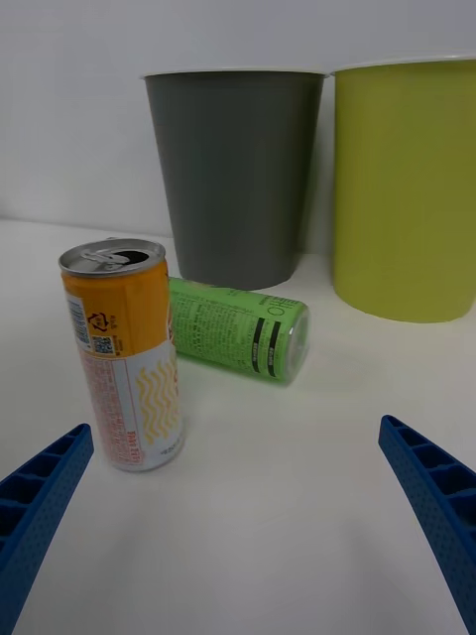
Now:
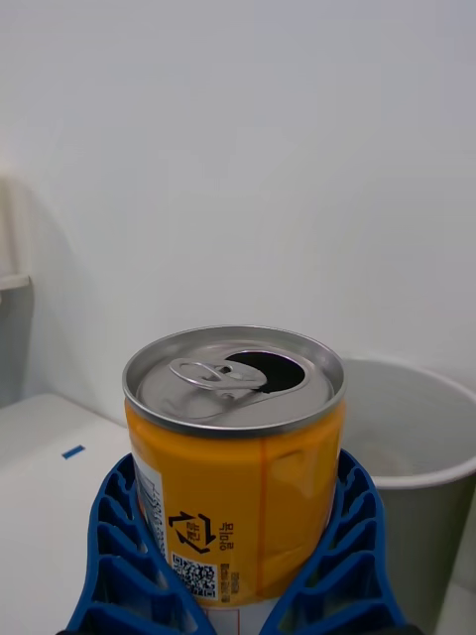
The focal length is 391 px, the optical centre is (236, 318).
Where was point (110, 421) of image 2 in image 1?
[19, 222]
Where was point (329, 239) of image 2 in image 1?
out of view
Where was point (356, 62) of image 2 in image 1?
out of view
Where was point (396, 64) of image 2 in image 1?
out of view
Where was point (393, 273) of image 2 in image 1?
out of view
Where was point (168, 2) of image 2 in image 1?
out of view
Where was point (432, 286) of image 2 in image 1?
[290, 3]
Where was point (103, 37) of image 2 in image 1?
out of view
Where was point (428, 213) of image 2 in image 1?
out of view
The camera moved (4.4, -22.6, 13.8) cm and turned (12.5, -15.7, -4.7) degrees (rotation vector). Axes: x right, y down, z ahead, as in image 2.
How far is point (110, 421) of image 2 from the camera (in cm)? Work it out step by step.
In image 1: (19, 222)
Lens distortion: small
With the camera's turn undone = (19, 222) rotated by (-12.5, 15.7, 4.7) degrees = (152, 303)
Disparity in y = 303 - 421 = -118 px
Pixels from centre = 303 - 318 = -15 px
Depth = (focal length * move down - pixels from centre * move ahead) / disparity = (391 * (-22.6) - (-15) * 13.8) / (-118) = (-8836.6 - (-207)) / (-118) = -8629.6 / (-118) = 73.1 cm
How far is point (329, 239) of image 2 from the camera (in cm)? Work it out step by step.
In image 1: out of view, so can't triangulate
Depth ≈ 38.9 cm
